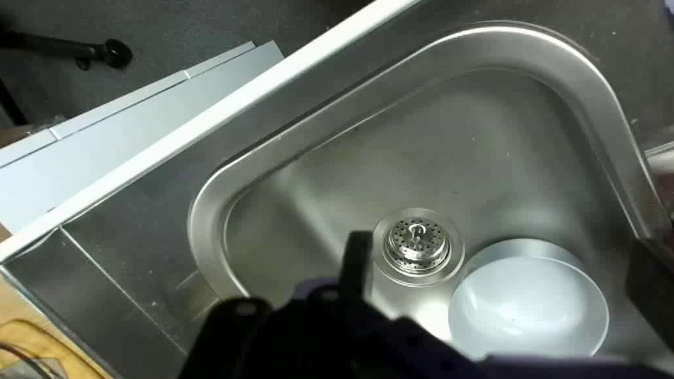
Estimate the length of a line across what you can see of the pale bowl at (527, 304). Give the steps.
Physical span ~ 17.5 cm
Opposite edges: (450, 298), (605, 298)
Apparent span = 605 - 450 = 155 px
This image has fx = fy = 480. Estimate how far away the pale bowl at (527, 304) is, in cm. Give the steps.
Depth = focal length * physical span / apparent span = 480 * 17.5 / 155 = 54.2 cm
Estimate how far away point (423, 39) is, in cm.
33.4
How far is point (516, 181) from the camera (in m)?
0.529
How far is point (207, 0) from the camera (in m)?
1.114
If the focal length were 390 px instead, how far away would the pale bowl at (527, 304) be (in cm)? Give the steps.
Depth = focal length * physical span / apparent span = 390 * 17.5 / 155 = 44.0 cm
